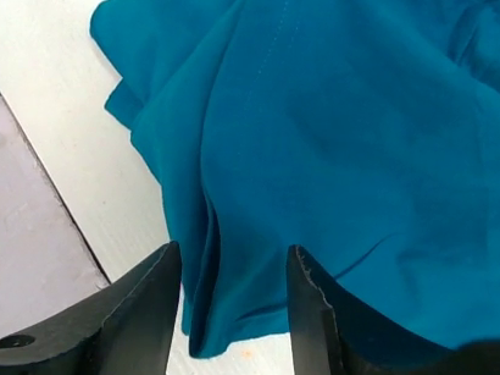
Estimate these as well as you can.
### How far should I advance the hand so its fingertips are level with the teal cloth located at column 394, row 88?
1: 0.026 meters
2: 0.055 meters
2: 0.055 meters

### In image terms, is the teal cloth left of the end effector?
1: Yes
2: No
2: No

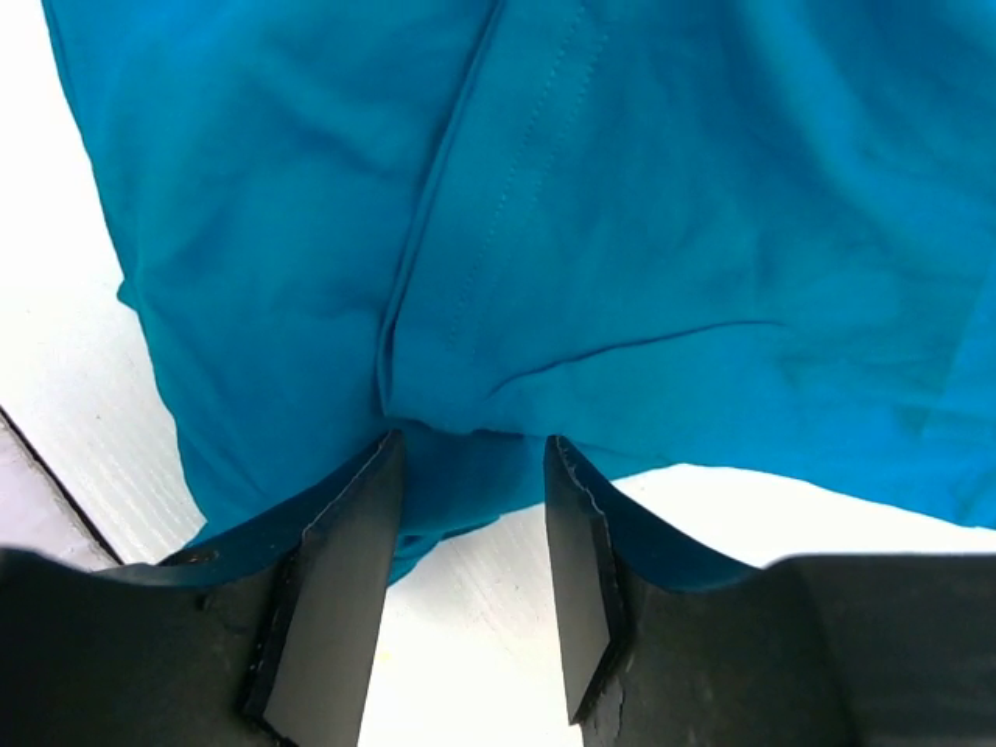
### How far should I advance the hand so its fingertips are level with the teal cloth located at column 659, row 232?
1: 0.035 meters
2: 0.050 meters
1: 0.035 meters

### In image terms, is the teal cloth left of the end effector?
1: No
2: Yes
1: No

